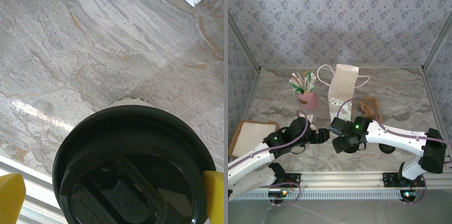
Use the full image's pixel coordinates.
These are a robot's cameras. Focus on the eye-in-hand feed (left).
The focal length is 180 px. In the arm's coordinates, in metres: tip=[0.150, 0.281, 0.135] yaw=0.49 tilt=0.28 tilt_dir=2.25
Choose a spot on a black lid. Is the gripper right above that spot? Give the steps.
Black lid: pixel (132, 171)
Going straight down, the gripper lands at: (112, 181)
Gap right in the picture ≈ 0.010 m
Gap up in the picture ≈ 0.007 m
Picture right, in the arm's axes = (cos(yaw), sin(yaw)) = (cos(0.49), sin(0.49)) = (0.882, 0.471)
Picture up, in the arm's axes = (-sin(yaw), cos(yaw)) = (-0.471, 0.882)
Move = gap right · picture right + gap up · picture up = 0.010 · (0.882, 0.471) + 0.007 · (-0.471, 0.882) = (0.006, 0.011) m
New position = tip + move = (0.150, 0.281) + (0.006, 0.011) = (0.156, 0.292) m
Length of the move = √(0.006² + 0.011²) = 0.013 m
Lined up (within 0.02 m)? 0.013 < 0.02, so yes
